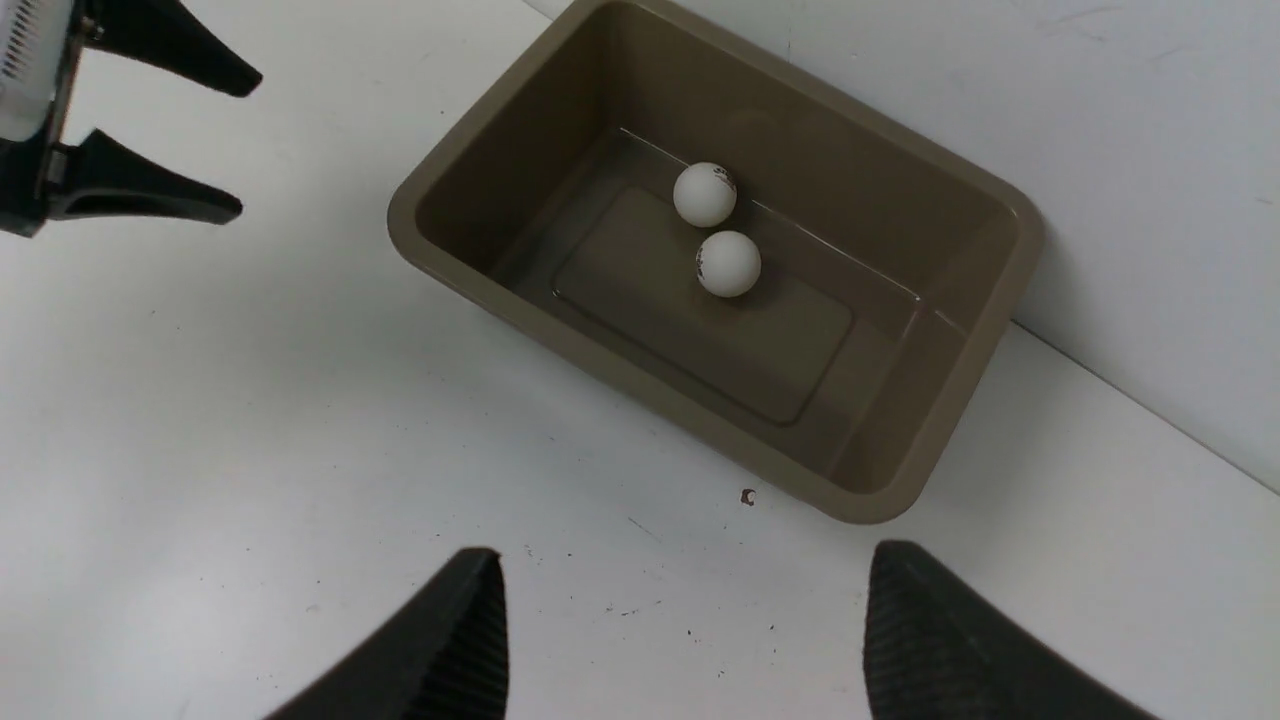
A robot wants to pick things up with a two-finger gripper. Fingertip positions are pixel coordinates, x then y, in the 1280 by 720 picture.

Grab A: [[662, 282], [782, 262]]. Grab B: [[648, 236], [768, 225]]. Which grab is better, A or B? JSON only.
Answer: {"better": "A", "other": "misses"}

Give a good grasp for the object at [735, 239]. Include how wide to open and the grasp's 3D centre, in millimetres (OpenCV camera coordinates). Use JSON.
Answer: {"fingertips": [[678, 262], [769, 292]], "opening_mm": 61, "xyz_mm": [41, -63, 572]}

